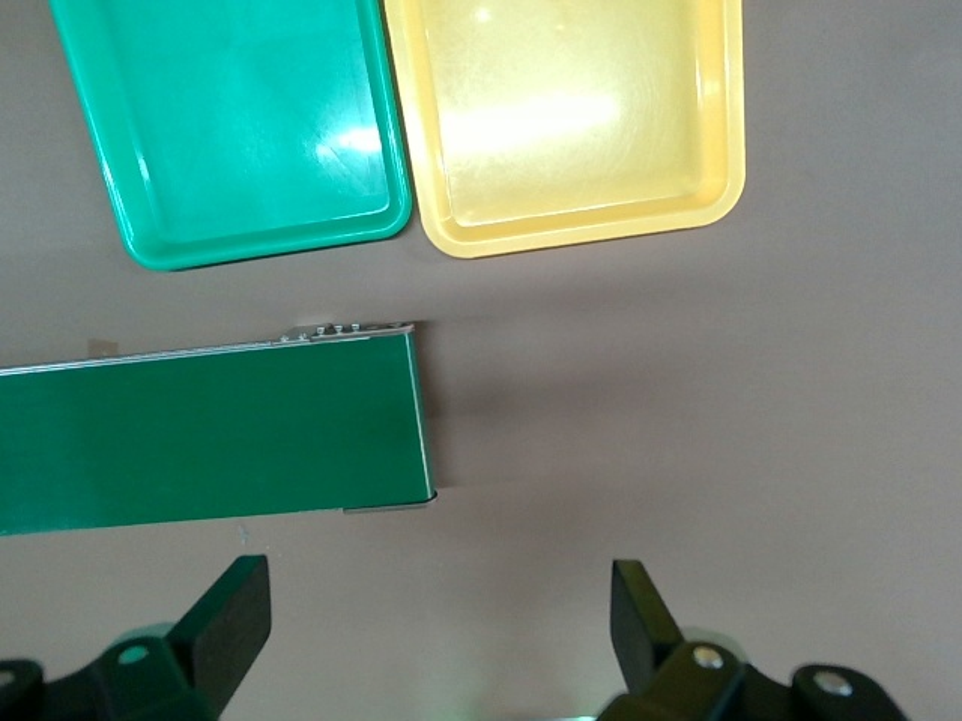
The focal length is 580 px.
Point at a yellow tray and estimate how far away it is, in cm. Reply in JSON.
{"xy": [568, 120], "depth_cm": 48.3}
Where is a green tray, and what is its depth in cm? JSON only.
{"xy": [242, 116], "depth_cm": 48.9}
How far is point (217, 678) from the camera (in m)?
0.12
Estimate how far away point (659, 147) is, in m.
0.49
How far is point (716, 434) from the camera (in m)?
0.56
